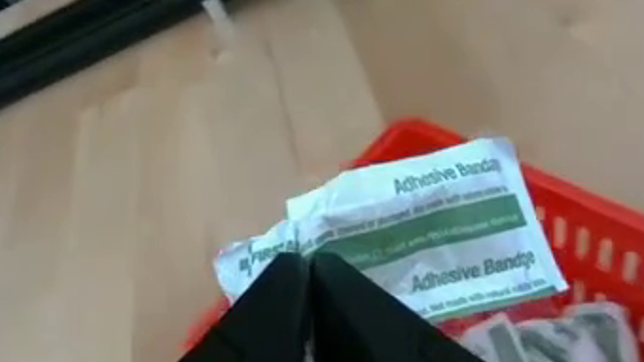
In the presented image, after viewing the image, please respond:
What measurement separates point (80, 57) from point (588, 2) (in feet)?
1.09

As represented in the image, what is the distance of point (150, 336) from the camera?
0.897 ft

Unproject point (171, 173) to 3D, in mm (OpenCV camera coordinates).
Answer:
(-85, -4, 336)

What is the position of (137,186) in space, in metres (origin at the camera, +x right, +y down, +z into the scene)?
(-0.105, 0.003, 0.339)

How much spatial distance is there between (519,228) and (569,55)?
0.20 m

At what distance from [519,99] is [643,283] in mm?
122

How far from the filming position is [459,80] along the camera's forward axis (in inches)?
11.91

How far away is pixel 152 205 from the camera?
32.6 centimetres

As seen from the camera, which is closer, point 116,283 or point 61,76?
point 116,283

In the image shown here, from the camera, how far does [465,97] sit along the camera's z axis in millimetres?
295

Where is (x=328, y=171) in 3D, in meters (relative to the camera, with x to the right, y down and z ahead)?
(0.002, -0.005, 0.295)

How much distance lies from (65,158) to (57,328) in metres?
0.13

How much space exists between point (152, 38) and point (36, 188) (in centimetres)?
13.6

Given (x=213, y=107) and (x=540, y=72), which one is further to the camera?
(x=213, y=107)

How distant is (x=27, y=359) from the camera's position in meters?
0.29

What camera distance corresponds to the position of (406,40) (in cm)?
33.3

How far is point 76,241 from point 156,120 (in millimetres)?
89

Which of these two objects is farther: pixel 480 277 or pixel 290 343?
pixel 480 277

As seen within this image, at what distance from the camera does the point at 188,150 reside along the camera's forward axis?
0.34m

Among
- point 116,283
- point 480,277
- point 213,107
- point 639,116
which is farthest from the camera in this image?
point 213,107

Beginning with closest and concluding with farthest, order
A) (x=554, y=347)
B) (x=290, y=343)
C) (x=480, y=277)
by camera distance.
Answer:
(x=290, y=343) < (x=480, y=277) < (x=554, y=347)

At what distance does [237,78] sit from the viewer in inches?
14.44

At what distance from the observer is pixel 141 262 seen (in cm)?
30.3
